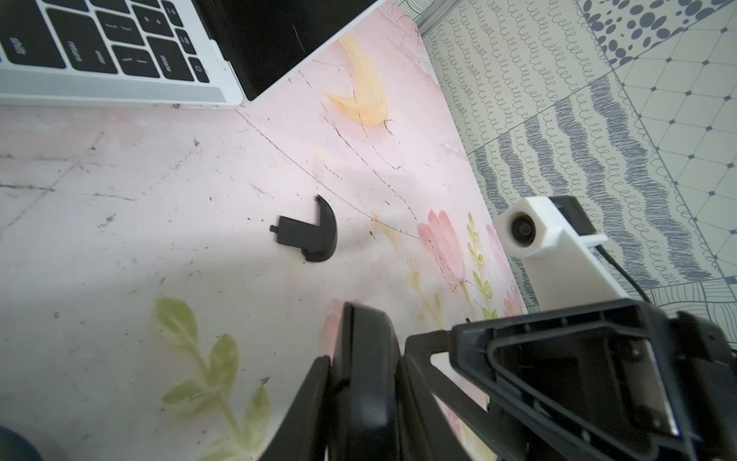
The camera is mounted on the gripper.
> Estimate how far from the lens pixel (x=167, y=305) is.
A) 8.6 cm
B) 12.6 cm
B
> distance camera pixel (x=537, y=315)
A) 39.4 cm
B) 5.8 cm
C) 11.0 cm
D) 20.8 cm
C
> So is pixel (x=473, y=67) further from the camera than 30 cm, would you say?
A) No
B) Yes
B
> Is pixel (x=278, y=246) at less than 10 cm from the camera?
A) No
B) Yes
A
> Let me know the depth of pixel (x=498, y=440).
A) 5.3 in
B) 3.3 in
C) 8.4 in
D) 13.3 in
A
